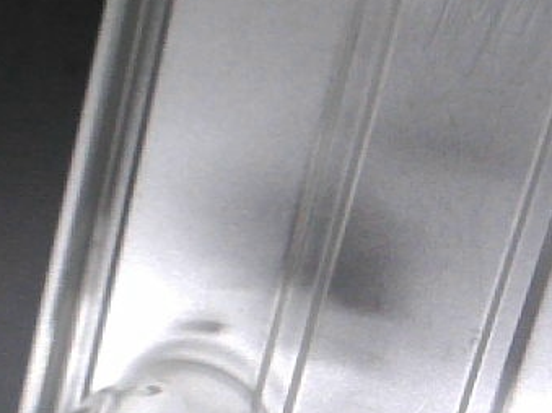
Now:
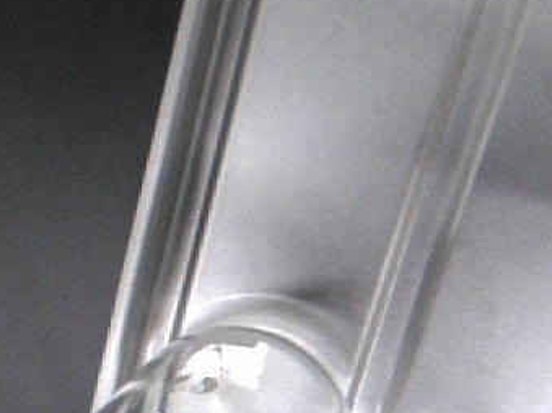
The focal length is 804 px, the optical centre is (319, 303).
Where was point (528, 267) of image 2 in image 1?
[406, 265]
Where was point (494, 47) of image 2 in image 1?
[364, 79]
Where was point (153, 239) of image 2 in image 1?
[75, 253]
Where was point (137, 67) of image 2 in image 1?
[56, 102]
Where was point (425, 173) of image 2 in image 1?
[313, 187]
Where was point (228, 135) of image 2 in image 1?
[139, 159]
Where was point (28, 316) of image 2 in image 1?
out of view
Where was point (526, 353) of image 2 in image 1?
[409, 341]
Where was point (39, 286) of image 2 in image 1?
out of view
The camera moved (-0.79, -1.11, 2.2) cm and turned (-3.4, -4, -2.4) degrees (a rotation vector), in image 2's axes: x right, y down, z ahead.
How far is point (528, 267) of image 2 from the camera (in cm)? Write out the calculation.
Same point in image 1: (406, 265)
Lens distortion: small
Corrected for the turn = (406, 265) rotated by (3.4, 4, 2.4) degrees = (466, 221)
Disparity in x = 466 - 528 = -62 px
Pixels from centre = 466 - 319 = 147 px
Depth = (focal length * move right - pixels from centre * move ahead) / disparity = (804 * (-0.79) - 147 * 2.2) / (-62) = (-635.16 - 323.4) / (-62) = -958.56 / (-62) = 15.5 cm
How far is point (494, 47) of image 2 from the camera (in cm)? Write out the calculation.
Same point in image 1: (364, 79)
Lens distortion: small
Corrected for the turn = (364, 79) rotated by (3.4, 4, 2.4) degrees = (433, 28)
Disparity in x = 433 - 494 = -61 px
Pixels from centre = 433 - 319 = 114 px
Depth = (focal length * move right - pixels from centre * move ahead) / disparity = (804 * (-0.79) - 114 * 2.2) / (-61) = (-635.16 - 250.8) / (-61) = -885.96 / (-61) = 14.5 cm
